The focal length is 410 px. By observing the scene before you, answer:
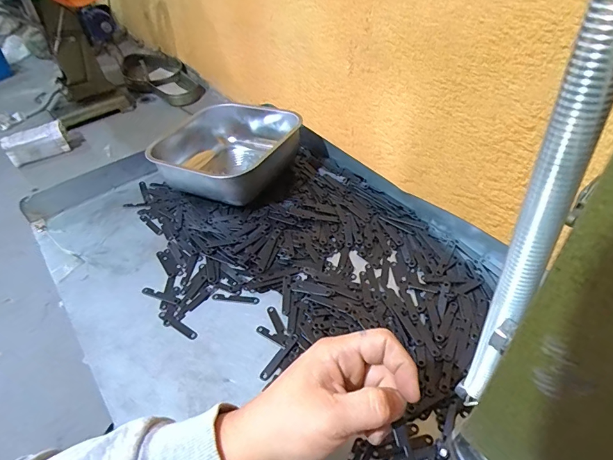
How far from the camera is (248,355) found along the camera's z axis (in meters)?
0.392

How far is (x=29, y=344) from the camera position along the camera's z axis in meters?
1.358

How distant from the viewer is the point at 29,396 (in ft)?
4.244

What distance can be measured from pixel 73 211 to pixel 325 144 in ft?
1.209

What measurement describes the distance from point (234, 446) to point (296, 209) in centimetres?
32.1

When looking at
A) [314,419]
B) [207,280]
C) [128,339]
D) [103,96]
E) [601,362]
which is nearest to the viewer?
[601,362]

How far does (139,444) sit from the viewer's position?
26.8 cm

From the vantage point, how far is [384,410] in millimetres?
234

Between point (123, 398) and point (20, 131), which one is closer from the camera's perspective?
point (123, 398)

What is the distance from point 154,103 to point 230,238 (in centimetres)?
227.0

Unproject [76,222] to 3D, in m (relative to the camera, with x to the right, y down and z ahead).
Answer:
(-0.315, -0.010, 0.557)

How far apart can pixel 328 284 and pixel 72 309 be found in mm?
285

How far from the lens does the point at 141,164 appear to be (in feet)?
1.988

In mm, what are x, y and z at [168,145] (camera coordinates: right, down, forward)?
(-200, -122, 589)

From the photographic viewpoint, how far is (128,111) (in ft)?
7.686

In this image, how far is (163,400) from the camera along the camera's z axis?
36.6cm

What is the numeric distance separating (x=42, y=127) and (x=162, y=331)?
2168 millimetres

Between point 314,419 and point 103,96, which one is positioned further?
point 103,96

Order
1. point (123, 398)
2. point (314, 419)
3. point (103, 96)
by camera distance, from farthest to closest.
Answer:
point (103, 96) > point (123, 398) > point (314, 419)

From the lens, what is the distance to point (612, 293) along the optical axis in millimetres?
62

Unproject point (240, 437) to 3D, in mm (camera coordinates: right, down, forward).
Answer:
(-41, 130, 253)

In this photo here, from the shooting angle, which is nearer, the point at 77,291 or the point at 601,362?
the point at 601,362

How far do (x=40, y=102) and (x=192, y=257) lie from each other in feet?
7.645
